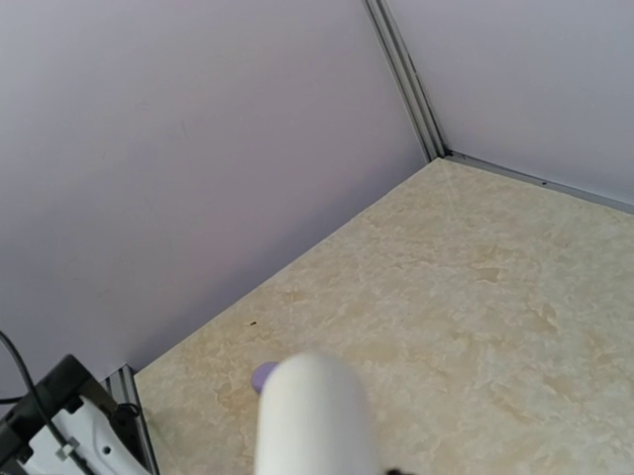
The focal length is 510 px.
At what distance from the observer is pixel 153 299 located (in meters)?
0.864

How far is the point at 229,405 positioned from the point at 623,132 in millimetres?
647

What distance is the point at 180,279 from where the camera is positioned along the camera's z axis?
2.878 ft

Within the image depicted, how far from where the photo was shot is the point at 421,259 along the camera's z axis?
748 millimetres

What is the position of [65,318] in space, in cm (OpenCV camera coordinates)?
(-41.9, 13.7, 80.4)

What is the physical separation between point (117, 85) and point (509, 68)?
1.964ft

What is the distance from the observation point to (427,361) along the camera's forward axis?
1.930ft

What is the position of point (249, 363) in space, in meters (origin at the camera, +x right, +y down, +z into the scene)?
(-0.093, 0.186, 0.731)

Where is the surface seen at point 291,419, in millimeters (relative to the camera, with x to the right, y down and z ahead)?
(-4, 34, 92)

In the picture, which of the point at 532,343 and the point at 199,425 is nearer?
the point at 532,343

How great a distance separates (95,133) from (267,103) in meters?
0.291

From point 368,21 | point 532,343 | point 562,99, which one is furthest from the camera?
point 368,21

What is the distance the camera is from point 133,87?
745 mm

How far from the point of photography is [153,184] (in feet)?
2.645

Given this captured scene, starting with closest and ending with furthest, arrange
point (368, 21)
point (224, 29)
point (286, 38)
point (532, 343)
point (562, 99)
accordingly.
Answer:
point (532, 343), point (562, 99), point (224, 29), point (286, 38), point (368, 21)

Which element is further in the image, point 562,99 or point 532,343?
point 562,99

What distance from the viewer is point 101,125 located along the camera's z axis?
0.741 m

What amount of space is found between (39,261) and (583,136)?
85.5 centimetres

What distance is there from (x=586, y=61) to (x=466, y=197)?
0.307 meters

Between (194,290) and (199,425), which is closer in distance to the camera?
(199,425)

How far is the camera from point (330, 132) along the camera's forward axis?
0.922m

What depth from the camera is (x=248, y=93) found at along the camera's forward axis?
0.831m

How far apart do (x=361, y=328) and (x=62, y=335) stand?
514mm
